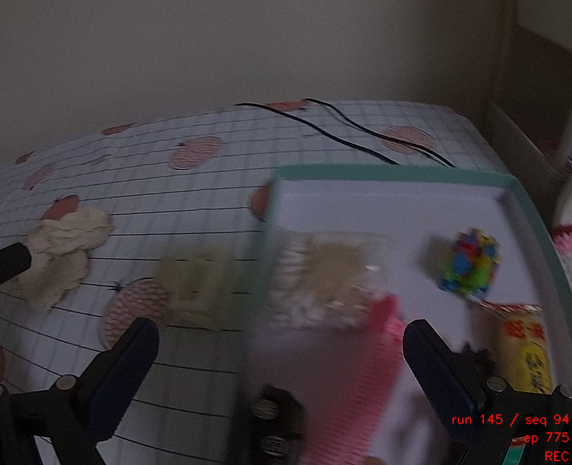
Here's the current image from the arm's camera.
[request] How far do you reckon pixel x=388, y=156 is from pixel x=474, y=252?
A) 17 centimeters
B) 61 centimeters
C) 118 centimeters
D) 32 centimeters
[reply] A
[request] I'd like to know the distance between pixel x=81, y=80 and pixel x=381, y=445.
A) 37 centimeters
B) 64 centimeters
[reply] B
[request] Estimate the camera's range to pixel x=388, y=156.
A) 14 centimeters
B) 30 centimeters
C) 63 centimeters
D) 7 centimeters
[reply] B
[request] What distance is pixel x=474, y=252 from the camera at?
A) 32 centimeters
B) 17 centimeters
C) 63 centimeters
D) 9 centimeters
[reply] B
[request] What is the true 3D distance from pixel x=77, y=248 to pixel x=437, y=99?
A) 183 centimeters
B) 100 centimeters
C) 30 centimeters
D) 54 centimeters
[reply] D
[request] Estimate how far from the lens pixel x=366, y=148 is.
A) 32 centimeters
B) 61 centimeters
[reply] A
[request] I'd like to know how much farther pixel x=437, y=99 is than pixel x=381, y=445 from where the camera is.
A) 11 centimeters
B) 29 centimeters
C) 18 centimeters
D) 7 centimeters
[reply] B
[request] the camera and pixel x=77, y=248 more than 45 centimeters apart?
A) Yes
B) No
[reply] B
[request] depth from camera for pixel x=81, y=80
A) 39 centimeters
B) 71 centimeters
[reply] A
